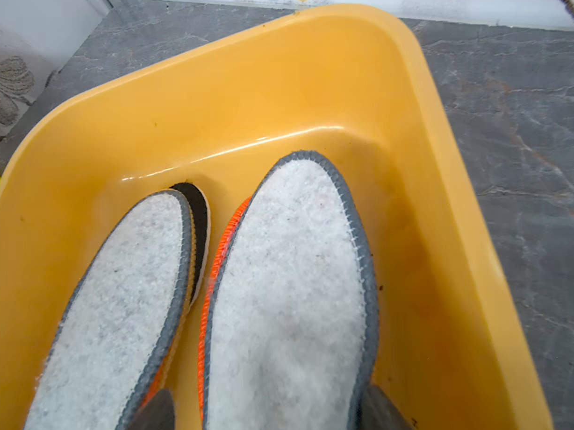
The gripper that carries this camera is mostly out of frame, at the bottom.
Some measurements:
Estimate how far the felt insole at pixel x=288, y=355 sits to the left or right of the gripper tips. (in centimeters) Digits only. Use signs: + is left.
-0.8
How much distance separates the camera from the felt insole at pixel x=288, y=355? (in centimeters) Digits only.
10.8
